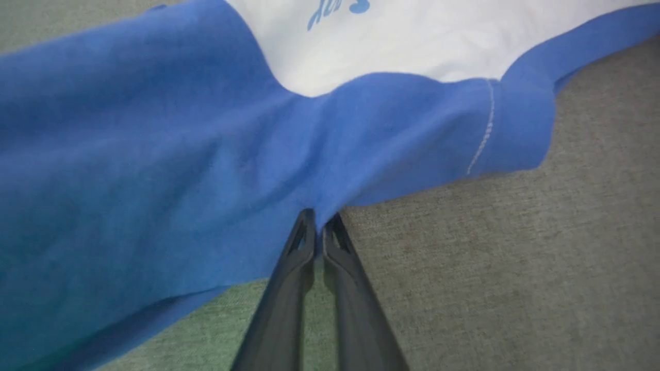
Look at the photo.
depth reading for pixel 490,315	0.10 m
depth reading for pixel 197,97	0.13 m
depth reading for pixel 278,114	0.13 m
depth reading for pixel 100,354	0.11 m
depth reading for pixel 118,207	0.11 m
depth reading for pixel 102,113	0.11 m
